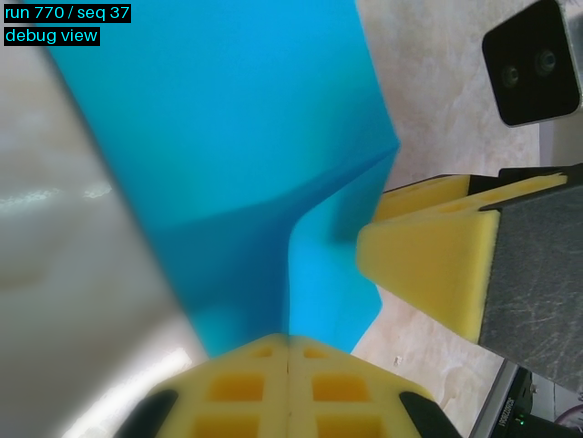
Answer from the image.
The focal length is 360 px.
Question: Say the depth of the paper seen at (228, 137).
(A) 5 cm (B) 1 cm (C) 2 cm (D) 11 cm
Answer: (D) 11 cm

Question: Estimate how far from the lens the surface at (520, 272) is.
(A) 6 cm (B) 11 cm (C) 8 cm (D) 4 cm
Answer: (C) 8 cm

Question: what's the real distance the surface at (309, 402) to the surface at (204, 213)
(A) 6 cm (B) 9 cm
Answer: (A) 6 cm

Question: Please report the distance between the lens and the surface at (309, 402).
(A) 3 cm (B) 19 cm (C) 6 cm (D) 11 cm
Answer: (C) 6 cm

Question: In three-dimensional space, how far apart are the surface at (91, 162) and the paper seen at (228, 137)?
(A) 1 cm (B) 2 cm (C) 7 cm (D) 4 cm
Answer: (D) 4 cm

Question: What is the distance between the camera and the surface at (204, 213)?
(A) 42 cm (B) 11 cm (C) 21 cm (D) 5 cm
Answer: (B) 11 cm

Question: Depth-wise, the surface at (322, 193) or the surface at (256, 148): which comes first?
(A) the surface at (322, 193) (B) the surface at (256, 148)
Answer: (B) the surface at (256, 148)

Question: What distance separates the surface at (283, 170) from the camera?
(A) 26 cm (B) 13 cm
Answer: (B) 13 cm

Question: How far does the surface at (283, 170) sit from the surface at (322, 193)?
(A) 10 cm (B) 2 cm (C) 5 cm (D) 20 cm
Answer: (B) 2 cm

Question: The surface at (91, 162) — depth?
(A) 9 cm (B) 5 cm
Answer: (A) 9 cm

